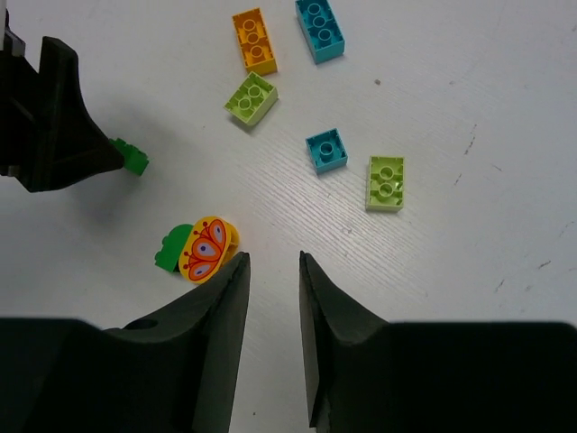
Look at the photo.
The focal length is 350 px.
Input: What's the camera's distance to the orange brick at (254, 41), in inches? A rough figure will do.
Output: 15
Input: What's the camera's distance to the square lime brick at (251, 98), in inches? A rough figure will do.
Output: 14
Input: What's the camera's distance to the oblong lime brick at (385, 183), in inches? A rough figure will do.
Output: 13
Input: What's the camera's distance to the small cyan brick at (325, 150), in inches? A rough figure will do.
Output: 14
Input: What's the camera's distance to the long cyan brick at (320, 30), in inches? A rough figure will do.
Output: 14
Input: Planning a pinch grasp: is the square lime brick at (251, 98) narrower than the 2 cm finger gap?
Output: No.
